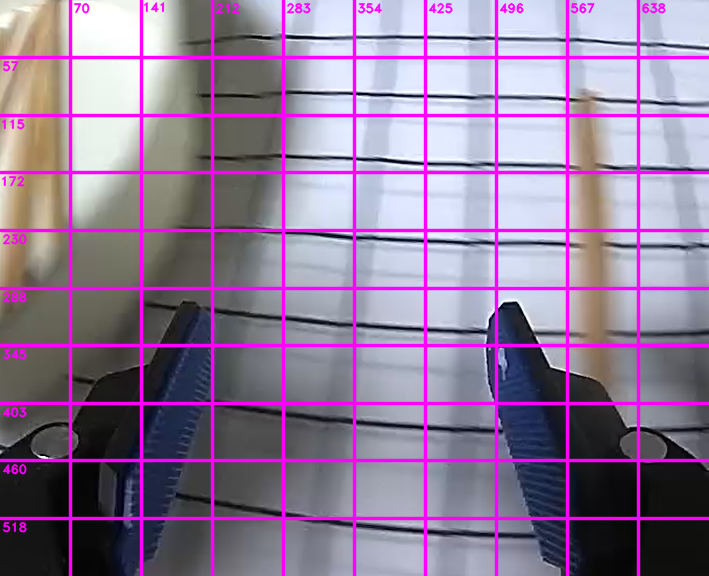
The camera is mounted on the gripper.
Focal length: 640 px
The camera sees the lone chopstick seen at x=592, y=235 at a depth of twenty-six centimetres.
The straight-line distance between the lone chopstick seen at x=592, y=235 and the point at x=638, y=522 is twenty centimetres.
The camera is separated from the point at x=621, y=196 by twenty-six centimetres.
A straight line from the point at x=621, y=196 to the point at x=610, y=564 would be twenty-two centimetres long.
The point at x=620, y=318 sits twenty-four centimetres from the camera.
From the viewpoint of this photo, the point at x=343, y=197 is twenty-eight centimetres away.
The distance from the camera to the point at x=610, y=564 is seven centimetres.
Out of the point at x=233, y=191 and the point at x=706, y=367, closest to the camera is the point at x=706, y=367.
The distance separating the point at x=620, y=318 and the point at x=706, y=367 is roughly four centimetres.
